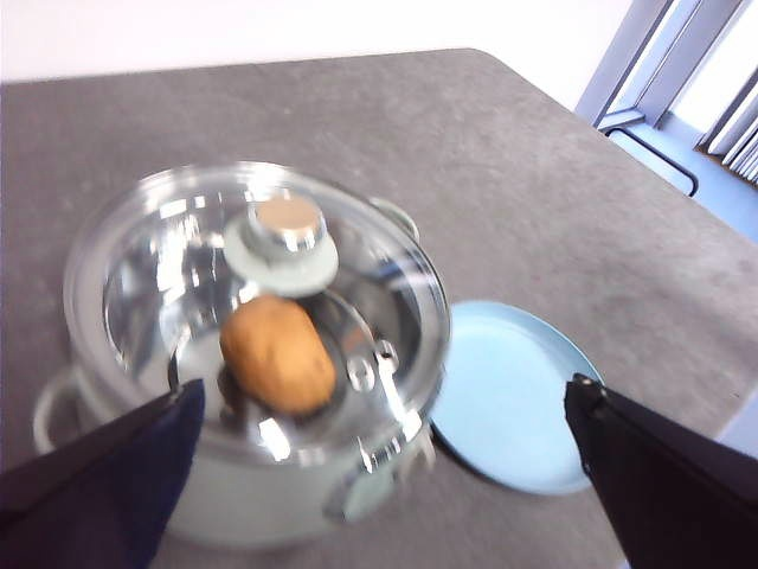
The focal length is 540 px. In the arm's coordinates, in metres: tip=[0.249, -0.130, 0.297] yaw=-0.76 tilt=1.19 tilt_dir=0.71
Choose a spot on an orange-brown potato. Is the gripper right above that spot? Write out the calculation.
Orange-brown potato: pixel (276, 353)
Where the gripper would land: below the picture
Error right in the picture ~ -0.032 m
Error up in the picture ~ 0.157 m
Picture right, in the arm's axes = (cos(yaw), sin(yaw)) = (cos(-0.76), sin(-0.76)) = (0.725, -0.689)
Picture up, in the arm's axes = (-sin(yaw), cos(yaw)) = (0.689, 0.725)
Move = error right * picture right + error up * picture up = -0.032 * (0.725, -0.689) + 0.157 * (0.689, 0.725) = (0.085, 0.136) m
Target = tip + move = (0.249, -0.130) + (0.085, 0.136) = (0.334, 0.006) m
Distance to move = sqrt(0.085**2 + 0.136**2) = 0.160 m
Lined up (within 0.02 m)? 0.160 >= 0.02, so no
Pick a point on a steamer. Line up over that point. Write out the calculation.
Steamer: pixel (261, 505)
Where the gripper would land: below the picture
Error right in the picture ~ -0.025 m
Error up in the picture ~ 0.062 m
Picture right, in the arm's axes = (cos(yaw), sin(yaw)) = (cos(-0.76), sin(-0.76)) = (0.725, -0.689)
Picture up, in the arm's axes = (-sin(yaw), cos(yaw)) = (0.689, 0.725)
Move = error right * picture right + error up * picture up = -0.025 * (0.725, -0.689) + 0.062 * (0.689, 0.725) = (0.025, 0.062) m
Target = tip + move = (0.249, -0.130) + (0.025, 0.062) = (0.274, -0.068) m
Distance to move = sqrt(0.025**2 + 0.062**2) = 0.067 m
Lined up already (within 0.02 m)? 0.067 >= 0.02, so no
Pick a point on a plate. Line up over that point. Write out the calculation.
Plate: pixel (509, 390)
Where the gripper would land: below the picture
Error right in the picture ~ 0.193 m
Error up in the picture ~ 0.236 m
Picture right, in the arm's axes = (cos(yaw), sin(yaw)) = (cos(-0.76), sin(-0.76)) = (0.725, -0.689)
Picture up, in the arm's axes = (-sin(yaw), cos(yaw)) = (0.689, 0.725)
Move = error right * picture right + error up * picture up = 0.193 * (0.725, -0.689) + 0.236 * (0.689, 0.725) = (0.303, 0.038) m
Target = tip + move = (0.249, -0.130) + (0.303, 0.038) = (0.552, -0.092) m
Distance to move = sqrt(0.303**2 + 0.038**2) = 0.305 m
Lined up already (within 0.02 m)? 0.305 >= 0.02, so no
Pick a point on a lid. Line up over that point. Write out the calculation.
Lid: pixel (154, 273)
Where the gripper would land: below the picture
Error right in the picture ~ -0.125 m
Error up in the picture ~ 0.204 m
Picture right, in the arm's axes = (cos(yaw), sin(yaw)) = (cos(-0.76), sin(-0.76)) = (0.725, -0.689)
Picture up, in the arm's axes = (-sin(yaw), cos(yaw)) = (0.689, 0.725)
Move = error right * picture right + error up * picture up = -0.125 * (0.725, -0.689) + 0.204 * (0.689, 0.725) = (0.050, 0.234) m
Target = tip + move = (0.249, -0.130) + (0.050, 0.234) = (0.299, 0.104) m
Distance to move = sqrt(0.050**2 + 0.234**2) = 0.239 m
Lined up already (within 0.02 m)? 0.239 >= 0.02, so no
